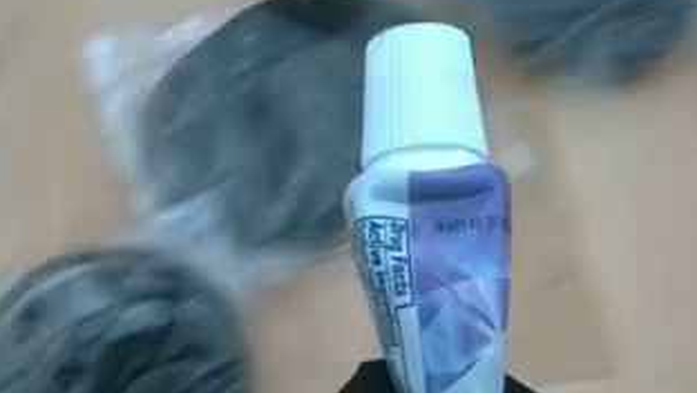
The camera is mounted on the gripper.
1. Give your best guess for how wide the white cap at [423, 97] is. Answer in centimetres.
~1.6 cm
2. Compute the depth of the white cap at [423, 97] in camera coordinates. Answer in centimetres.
~10.0 cm
